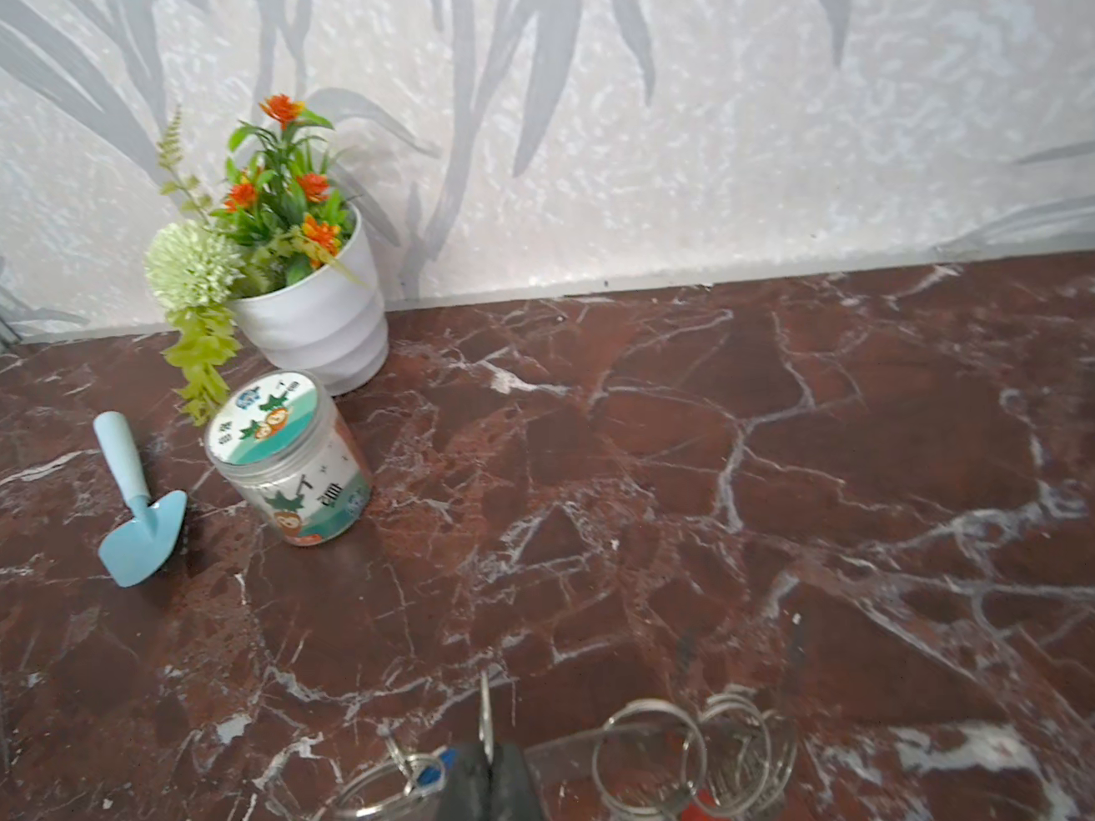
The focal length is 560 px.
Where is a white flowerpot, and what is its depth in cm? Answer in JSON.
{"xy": [315, 326], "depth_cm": 43.1}
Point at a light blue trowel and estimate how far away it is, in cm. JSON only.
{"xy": [138, 544], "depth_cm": 44.0}
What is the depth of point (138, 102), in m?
0.504
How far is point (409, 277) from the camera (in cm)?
58.1
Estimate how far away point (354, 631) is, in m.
0.357
